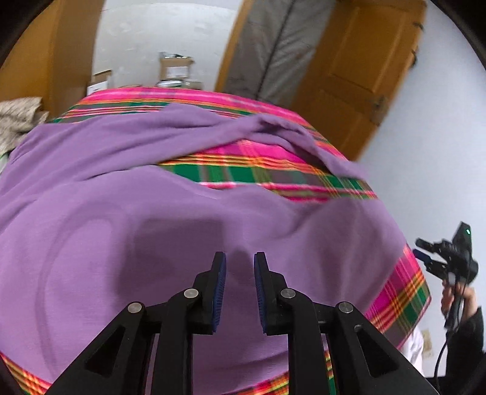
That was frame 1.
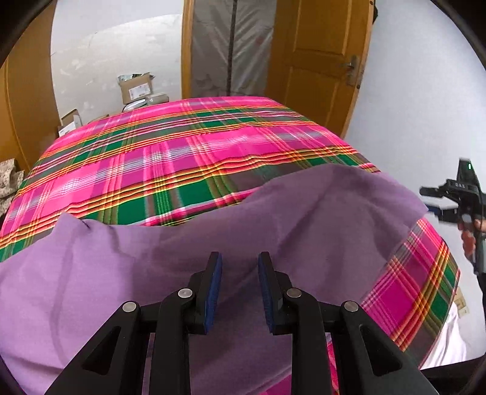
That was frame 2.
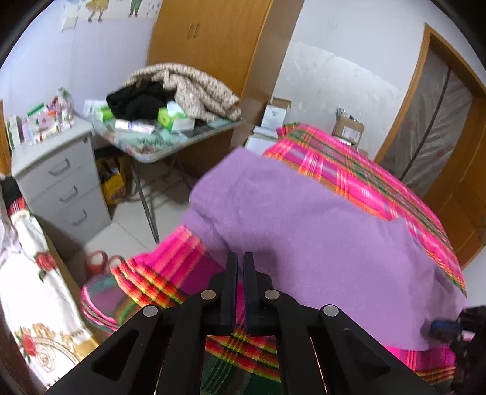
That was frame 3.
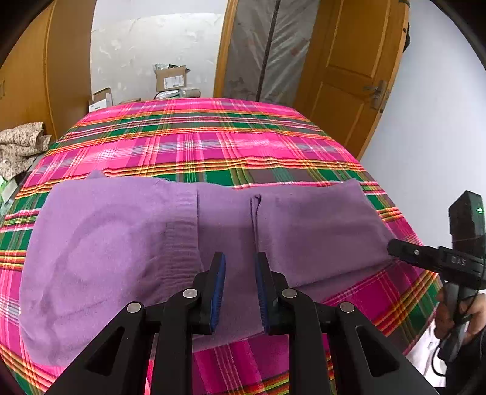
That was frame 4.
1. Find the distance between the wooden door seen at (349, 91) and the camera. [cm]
88.0
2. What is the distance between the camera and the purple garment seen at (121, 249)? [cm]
12.5
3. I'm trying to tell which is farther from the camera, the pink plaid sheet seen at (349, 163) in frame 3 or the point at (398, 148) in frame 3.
point at (398, 148) in frame 3
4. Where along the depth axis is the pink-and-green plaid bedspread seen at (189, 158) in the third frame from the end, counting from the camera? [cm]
25.5
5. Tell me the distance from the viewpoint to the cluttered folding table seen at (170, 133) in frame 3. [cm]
57.2
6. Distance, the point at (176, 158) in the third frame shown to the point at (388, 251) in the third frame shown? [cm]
132.5
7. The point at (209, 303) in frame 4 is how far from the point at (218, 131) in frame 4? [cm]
35.4
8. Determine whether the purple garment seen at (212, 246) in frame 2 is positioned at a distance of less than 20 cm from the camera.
yes
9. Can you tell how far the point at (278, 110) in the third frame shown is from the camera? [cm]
121.9
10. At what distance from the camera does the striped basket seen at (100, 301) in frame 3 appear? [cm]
10.2
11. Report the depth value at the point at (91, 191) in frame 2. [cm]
19.6
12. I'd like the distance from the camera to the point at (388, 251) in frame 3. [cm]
19.0
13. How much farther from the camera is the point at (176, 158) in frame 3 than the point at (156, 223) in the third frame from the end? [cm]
108.1
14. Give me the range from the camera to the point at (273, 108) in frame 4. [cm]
57.6
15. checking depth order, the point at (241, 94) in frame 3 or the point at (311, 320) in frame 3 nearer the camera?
point at (311, 320) in frame 3
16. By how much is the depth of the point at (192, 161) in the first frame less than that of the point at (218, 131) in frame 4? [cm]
11.4
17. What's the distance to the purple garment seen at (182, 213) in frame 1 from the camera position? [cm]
16.7
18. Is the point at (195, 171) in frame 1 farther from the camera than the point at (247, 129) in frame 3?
no
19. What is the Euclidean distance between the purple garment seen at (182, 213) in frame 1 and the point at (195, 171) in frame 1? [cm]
8.6
